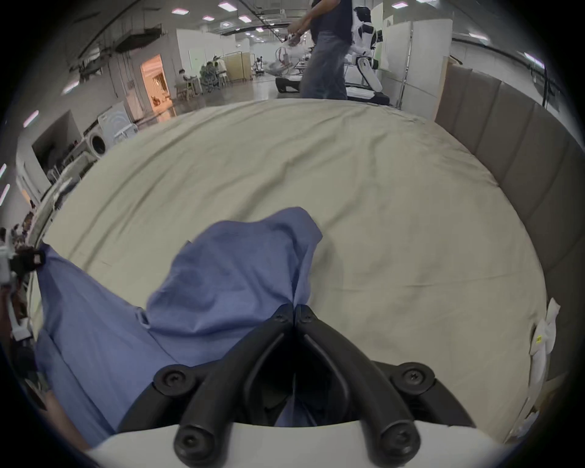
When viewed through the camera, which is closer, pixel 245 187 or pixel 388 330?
pixel 388 330

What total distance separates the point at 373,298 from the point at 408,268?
5.3 centimetres

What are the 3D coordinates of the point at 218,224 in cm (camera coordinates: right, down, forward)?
(-7.4, -0.9, 16.3)

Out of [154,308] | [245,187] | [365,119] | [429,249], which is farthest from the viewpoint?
[365,119]

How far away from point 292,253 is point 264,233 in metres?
0.033

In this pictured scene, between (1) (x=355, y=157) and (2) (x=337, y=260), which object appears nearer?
(2) (x=337, y=260)

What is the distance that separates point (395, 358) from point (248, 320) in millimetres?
127

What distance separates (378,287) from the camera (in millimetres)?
144

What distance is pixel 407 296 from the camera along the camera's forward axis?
13.5 centimetres

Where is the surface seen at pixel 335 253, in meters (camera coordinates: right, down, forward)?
(0.042, 0.019, 0.167)

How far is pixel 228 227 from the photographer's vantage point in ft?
0.522

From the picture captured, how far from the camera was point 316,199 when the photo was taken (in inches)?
8.22

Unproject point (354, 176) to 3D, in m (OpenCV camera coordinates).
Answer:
(0.091, -0.084, 0.232)

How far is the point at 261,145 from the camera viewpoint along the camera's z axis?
300 millimetres

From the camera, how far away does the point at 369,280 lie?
14.9 cm

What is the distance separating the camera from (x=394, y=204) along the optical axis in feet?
0.652

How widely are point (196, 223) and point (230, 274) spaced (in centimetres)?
11.0

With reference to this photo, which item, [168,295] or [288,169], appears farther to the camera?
[288,169]

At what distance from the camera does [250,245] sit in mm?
147

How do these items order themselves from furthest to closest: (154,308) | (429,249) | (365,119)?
(365,119)
(429,249)
(154,308)

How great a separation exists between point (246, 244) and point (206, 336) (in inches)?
3.35

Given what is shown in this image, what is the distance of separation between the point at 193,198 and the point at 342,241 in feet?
0.705

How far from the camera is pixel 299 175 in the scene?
0.783 ft
